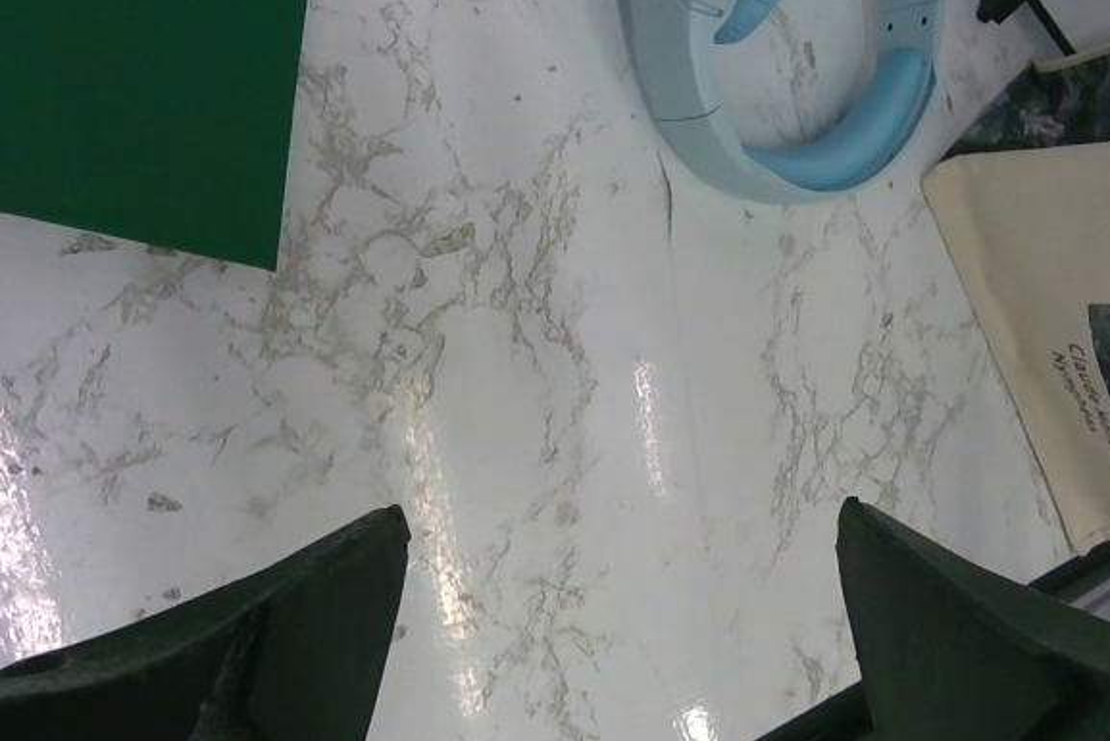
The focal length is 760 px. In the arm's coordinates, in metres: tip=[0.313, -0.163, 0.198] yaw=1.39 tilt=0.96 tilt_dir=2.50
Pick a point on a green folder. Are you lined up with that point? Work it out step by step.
Green folder: pixel (147, 72)
Spot straight below the gripper: (378, 451)
Error right in the image ≈ -0.077 m
Error up in the image ≈ 0.129 m
Image right, in the arm's axes = (cos(yaw), sin(yaw)) = (cos(1.39), sin(1.39)) = (0.180, 0.984)
Image up, in the arm's axes = (-sin(yaw), cos(yaw)) = (-0.984, 0.180)
Move = error right × image right + error up × image up = -0.077 × (0.180, 0.984) + 0.129 × (-0.984, 0.180) = (-0.141, -0.053) m
Target = tip + move = (0.313, -0.163) + (-0.141, -0.053) = (0.172, -0.216) m
Distance to move = √((-0.141)² + (-0.053)²) = 0.151 m
Lined up (within 0.02 m)? 0.151 ≥ 0.02, so no
